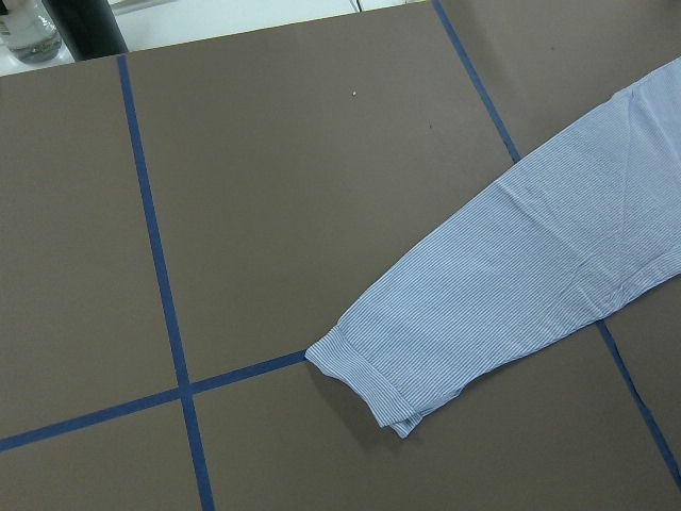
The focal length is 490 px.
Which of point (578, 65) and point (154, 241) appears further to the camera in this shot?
point (578, 65)

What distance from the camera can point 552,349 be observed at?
480 mm

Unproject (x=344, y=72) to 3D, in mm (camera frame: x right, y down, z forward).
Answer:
(4, -221, 589)

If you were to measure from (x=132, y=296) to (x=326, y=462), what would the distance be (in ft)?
0.772

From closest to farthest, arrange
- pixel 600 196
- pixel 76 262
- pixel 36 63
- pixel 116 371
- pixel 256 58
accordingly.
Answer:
pixel 116 371
pixel 76 262
pixel 600 196
pixel 256 58
pixel 36 63

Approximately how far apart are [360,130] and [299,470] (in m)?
0.358

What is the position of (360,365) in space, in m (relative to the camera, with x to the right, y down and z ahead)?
(0.017, 0.098, 0.454)

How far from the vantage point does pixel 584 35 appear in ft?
2.109

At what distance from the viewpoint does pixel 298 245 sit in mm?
501

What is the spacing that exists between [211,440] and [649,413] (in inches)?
15.87

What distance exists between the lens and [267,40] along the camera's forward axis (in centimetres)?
60.0

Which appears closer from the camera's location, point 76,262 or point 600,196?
point 76,262

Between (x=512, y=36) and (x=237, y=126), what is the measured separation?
1.213 ft

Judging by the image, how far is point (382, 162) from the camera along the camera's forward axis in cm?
54.6

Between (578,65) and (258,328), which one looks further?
(578,65)

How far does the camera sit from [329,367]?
0.448 meters

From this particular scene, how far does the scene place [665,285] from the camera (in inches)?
20.25

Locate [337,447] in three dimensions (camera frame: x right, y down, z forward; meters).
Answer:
(-0.003, 0.165, 0.433)

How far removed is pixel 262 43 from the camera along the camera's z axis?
598 millimetres

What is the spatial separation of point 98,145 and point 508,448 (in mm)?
508

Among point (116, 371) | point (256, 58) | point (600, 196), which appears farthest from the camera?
point (256, 58)

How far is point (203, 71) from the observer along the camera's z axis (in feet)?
1.884

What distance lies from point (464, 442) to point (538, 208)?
0.260 m
